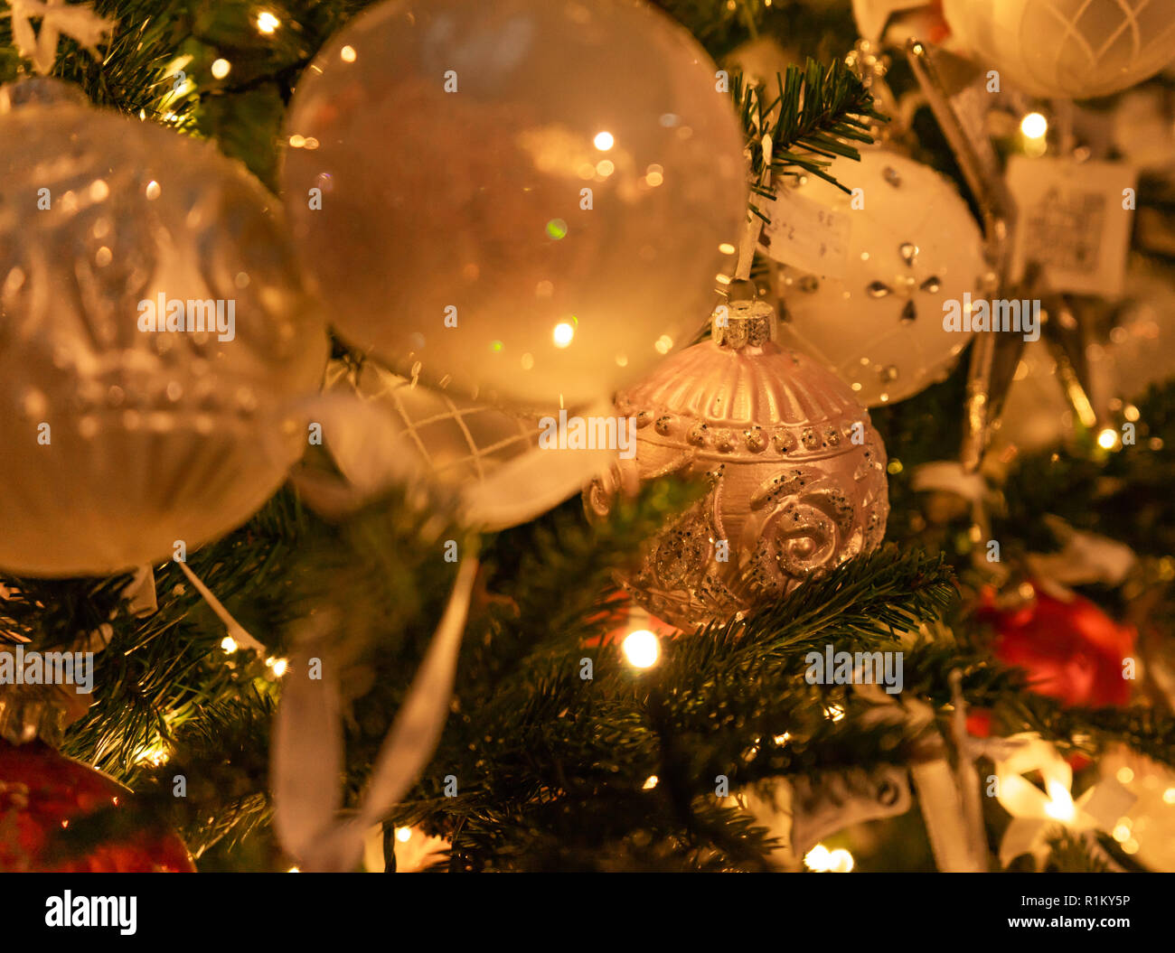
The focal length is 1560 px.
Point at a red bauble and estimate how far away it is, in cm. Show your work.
Position in the image: (1065, 648)
Edge pixels: (982, 607), (1129, 683)
Span in pixels = √((1129 - 982)² + (683 - 607)²) = 165 px
True span ≈ 6.1 cm
Depth = focal length · true span / span in pixels = 1560 · 6.1 / 165 = 57.7 cm
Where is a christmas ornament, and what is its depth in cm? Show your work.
Position in the image: (748, 469)
Edge pixels: (723, 619), (772, 309)
Span in pixels = √((772 - 723)² + (619 - 309)²) = 314 px
True span ≈ 8.4 cm
Depth = focal length · true span / span in pixels = 1560 · 8.4 / 314 = 41.7 cm
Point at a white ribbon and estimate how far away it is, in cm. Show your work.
Position in the image: (324, 748)
Edge pixels: (286, 849), (476, 560)
Span in pixels = √((476 - 286)² + (849 - 560)²) = 346 px
True span ≈ 7.5 cm
Depth = focal length · true span / span in pixels = 1560 · 7.5 / 346 = 33.8 cm
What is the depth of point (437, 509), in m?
0.32
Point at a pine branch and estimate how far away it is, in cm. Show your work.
Position in the image: (806, 120)
Edge pixels: (744, 130), (873, 108)
Span in pixels = √((873 - 744)² + (130 - 108)²) = 131 px
True span ≈ 3.5 cm
Depth = focal length · true span / span in pixels = 1560 · 3.5 / 131 = 41.7 cm
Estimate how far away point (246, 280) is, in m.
0.34
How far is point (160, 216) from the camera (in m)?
0.33
